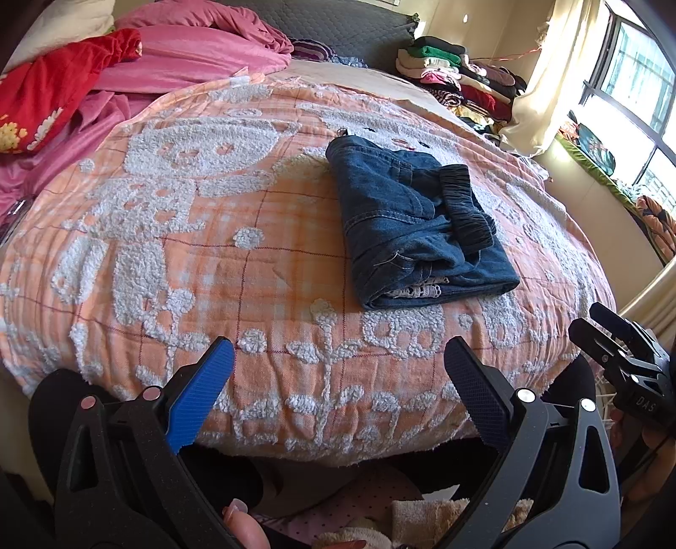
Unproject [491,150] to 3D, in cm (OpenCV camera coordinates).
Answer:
(42.3, -32.6, 56.9)

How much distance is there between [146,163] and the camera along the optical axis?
0.24 m

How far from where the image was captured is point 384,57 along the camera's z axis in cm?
154.8

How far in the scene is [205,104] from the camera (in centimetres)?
40.7

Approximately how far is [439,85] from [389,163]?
5.618 ft

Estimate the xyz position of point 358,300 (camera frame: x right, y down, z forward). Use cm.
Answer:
(1.6, 2.3, 19.3)

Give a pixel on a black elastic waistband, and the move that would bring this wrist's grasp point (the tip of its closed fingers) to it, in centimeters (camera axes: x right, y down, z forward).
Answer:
(464, 206), offset (11.6, -9.2, 8.3)

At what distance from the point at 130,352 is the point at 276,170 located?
0.23m

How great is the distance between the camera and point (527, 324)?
22.7 cm

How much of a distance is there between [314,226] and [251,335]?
0.352 feet

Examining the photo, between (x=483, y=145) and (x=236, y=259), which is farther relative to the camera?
(x=483, y=145)

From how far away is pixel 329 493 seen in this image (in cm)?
30.0

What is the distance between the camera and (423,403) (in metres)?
0.18

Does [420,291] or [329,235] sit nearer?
[420,291]

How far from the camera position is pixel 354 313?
187mm

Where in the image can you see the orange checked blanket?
(254, 262)

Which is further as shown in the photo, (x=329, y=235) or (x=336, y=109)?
(x=336, y=109)

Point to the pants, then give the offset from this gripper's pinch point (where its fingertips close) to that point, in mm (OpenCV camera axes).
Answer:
(416, 219), offset (62, -74, 64)

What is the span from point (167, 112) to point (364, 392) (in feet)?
1.85

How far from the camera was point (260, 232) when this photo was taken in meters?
0.21
